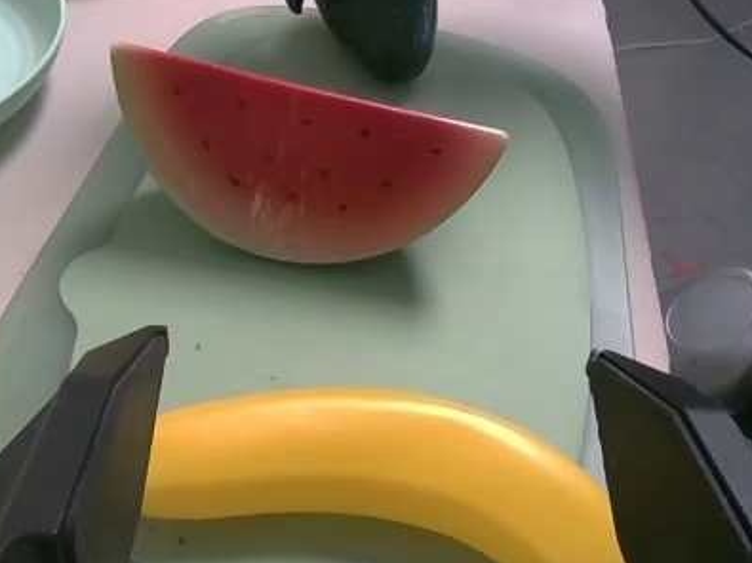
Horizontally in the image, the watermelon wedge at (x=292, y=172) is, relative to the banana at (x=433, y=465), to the left.
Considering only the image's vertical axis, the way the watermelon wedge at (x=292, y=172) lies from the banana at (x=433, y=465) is up.
